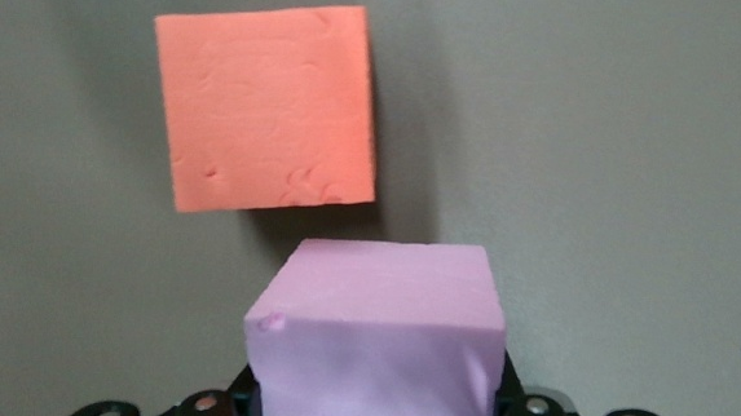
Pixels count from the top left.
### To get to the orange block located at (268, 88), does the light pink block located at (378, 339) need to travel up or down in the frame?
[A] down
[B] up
B

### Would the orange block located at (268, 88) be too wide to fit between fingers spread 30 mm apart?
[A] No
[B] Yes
B

